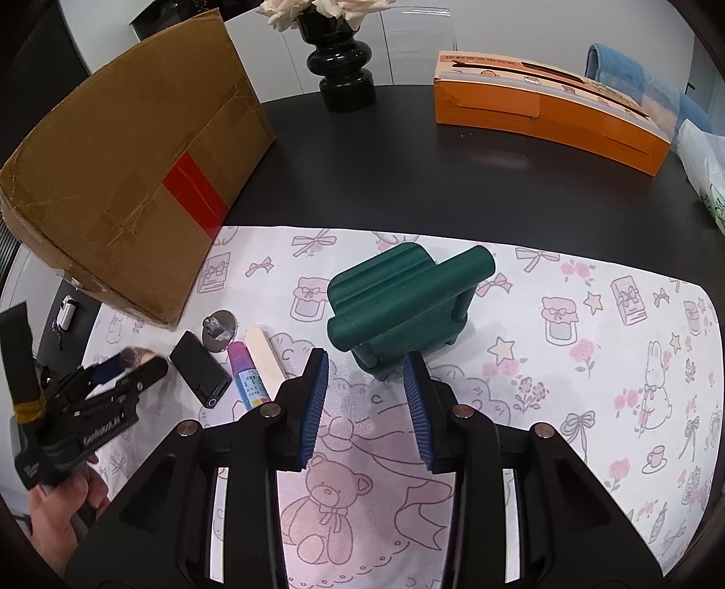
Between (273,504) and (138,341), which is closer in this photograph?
(273,504)

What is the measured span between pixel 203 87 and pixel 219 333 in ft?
0.790

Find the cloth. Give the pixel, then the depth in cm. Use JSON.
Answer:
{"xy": [589, 363], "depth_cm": 14.0}

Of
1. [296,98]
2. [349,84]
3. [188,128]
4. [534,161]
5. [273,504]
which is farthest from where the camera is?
[296,98]

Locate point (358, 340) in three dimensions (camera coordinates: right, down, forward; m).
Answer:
(-0.002, 0.018, 0.093)

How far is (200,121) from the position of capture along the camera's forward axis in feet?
0.670

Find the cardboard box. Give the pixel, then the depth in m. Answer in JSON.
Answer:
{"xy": [132, 195], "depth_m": 0.154}

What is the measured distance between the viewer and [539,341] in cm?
15.7

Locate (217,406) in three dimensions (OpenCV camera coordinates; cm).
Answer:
(-11.2, 9.2, 17.9)

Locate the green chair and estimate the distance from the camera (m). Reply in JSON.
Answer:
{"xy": [403, 299], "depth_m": 0.092}

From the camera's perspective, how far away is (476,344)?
0.547 feet

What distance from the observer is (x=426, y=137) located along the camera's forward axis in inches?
10.93

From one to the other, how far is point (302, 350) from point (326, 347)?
0.017 metres

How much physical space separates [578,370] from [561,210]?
144 mm

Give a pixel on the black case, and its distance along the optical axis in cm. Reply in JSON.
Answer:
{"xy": [202, 369], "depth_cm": 18.5}

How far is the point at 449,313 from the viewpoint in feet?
0.447

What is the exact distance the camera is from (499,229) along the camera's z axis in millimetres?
204

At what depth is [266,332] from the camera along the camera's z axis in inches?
7.86

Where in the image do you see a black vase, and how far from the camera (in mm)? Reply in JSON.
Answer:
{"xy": [345, 68], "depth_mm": 283}

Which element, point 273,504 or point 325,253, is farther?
point 325,253

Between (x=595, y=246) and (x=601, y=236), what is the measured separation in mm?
18

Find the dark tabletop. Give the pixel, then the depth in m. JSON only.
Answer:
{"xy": [408, 172], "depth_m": 0.252}

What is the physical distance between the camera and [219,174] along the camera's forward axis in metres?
0.249
